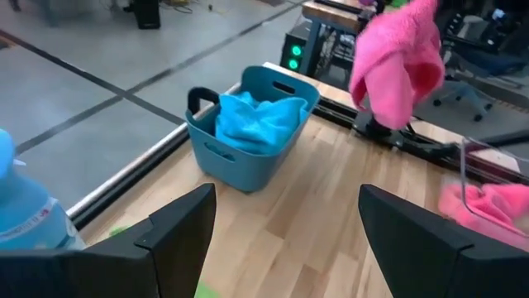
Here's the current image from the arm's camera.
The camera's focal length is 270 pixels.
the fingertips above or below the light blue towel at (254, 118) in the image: below
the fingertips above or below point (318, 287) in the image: above
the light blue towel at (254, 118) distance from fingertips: 436 mm
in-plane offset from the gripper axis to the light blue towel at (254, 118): left: 36 mm, then down: 66 mm
